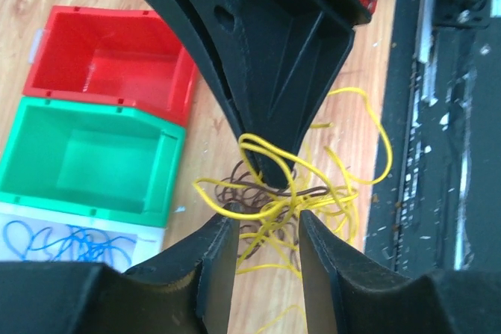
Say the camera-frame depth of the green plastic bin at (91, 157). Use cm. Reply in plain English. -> From where the picture was taken, the green plastic bin at (91, 157) is about 42.5 cm away.
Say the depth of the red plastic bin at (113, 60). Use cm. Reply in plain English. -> From where the picture was taken, the red plastic bin at (113, 60) is about 45.2 cm away.
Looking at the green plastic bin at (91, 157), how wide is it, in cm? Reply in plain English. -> The breadth of the green plastic bin at (91, 157) is about 11.9 cm.
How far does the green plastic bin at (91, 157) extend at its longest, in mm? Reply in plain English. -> Lengthwise, the green plastic bin at (91, 157) comes in at around 186 mm.
